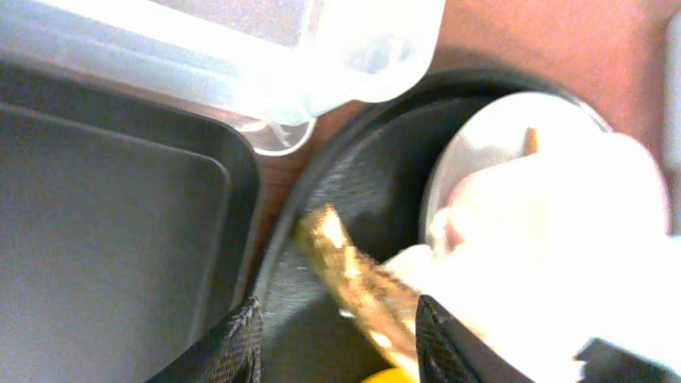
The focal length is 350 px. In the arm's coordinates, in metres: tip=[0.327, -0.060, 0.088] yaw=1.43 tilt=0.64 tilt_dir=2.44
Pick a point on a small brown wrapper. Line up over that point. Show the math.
Small brown wrapper: at (346, 270)
Where the gripper would land: (275, 268)
Error right in the image ≈ 0.026 m
Error up in the image ≈ 0.003 m
Image right, in the arm's axes = (cos(yaw), sin(yaw)) = (cos(1.43), sin(1.43)) = (0.140, 0.990)
Image up, in the arm's axes = (-sin(yaw), cos(yaw)) = (-0.990, 0.140)
Move = error right × image right + error up × image up = 0.026 × (0.140, 0.990) + 0.003 × (-0.990, 0.140) = (0.001, 0.026) m
Goal = tip + move = (0.327, -0.060) + (0.001, 0.026) = (0.328, -0.034) m
Distance to move = √(0.001² + 0.026²) = 0.026 m
Already lined up (within 0.02 m)? 0.026 ≥ 0.02, so no
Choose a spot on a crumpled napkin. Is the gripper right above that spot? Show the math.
Crumpled napkin: at (532, 255)
Where the gripper would land: (275, 268)
Error right in the image ≈ 0.120 m
Error up in the image ≈ 0.008 m
Image right, in the arm's axes = (cos(yaw), sin(yaw)) = (cos(1.43), sin(1.43)) = (0.140, 0.990)
Image up, in the arm's axes = (-sin(yaw), cos(yaw)) = (-0.990, 0.140)
Move = error right × image right + error up × image up = 0.120 × (0.140, 0.990) + 0.008 × (-0.990, 0.140) = (0.009, 0.120) m
Goal = tip + move = (0.327, -0.060) + (0.009, 0.120) = (0.336, 0.060) m
Distance to move = √(0.009² + 0.120²) = 0.120 m
Lined up (within 0.02 m)? 0.120 ≥ 0.02, so no
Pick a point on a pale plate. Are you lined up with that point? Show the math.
Pale plate: at (480, 138)
Where the gripper would land: (275, 268)
Error right in the image ≈ 0.139 m
Error up in the image ≈ 0.081 m
Image right, in the arm's axes = (cos(yaw), sin(yaw)) = (cos(1.43), sin(1.43)) = (0.140, 0.990)
Image up, in the arm's axes = (-sin(yaw), cos(yaw)) = (-0.990, 0.140)
Move = error right × image right + error up × image up = 0.139 × (0.140, 0.990) + 0.081 × (-0.990, 0.140) = (-0.061, 0.149) m
Goal = tip + move = (0.327, -0.060) + (-0.061, 0.149) = (0.266, 0.089) m
Distance to move = √((-0.061)² + 0.149²) = 0.161 m
Lined up (within 0.02 m)? 0.161 ≥ 0.02, so no
